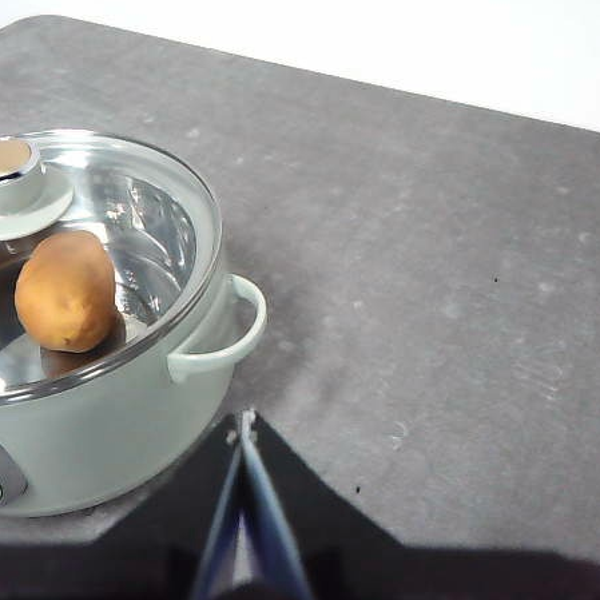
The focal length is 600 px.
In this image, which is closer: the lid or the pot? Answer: The pot.
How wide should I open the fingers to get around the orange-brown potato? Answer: 63 mm.
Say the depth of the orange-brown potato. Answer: 382 mm.
